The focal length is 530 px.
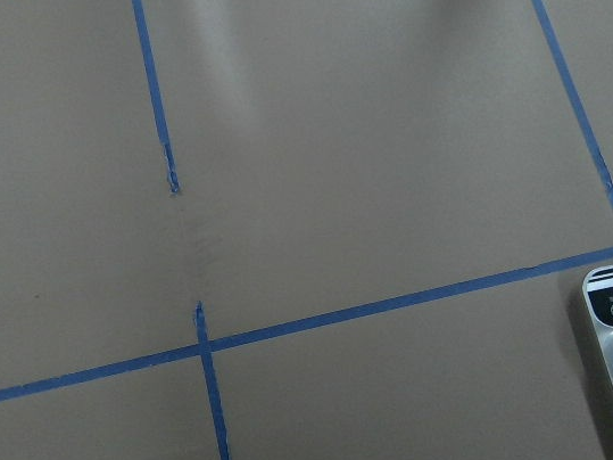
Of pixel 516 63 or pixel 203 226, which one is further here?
pixel 516 63

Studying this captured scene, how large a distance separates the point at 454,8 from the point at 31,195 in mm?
459

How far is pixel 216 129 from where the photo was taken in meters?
0.52

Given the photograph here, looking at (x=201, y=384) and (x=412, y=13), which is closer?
(x=201, y=384)

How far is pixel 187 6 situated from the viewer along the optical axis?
546 millimetres

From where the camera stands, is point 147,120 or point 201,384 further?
point 147,120

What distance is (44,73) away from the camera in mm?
530

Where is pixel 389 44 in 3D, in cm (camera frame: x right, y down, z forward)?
(8.3, -18.5, 53.4)

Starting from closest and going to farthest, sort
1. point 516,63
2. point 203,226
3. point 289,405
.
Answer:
point 289,405, point 203,226, point 516,63

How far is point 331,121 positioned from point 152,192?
0.19 m

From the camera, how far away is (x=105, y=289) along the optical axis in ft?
1.59

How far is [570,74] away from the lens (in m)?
0.53

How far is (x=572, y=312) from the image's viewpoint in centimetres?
48.0

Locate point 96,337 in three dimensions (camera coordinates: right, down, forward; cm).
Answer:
(-19.1, 9.8, 47.5)

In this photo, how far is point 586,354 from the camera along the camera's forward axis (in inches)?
18.60

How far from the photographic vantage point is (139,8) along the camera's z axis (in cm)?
54.6

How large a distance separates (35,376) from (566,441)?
1.534ft

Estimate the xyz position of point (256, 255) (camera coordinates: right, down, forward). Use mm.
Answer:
(-47, 24, 491)

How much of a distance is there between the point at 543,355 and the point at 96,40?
0.53 m

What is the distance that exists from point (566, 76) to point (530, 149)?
8.5cm

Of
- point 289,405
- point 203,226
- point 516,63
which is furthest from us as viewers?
point 516,63

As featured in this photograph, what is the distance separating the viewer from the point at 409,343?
18.65 inches

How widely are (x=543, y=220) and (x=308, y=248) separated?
21.8cm
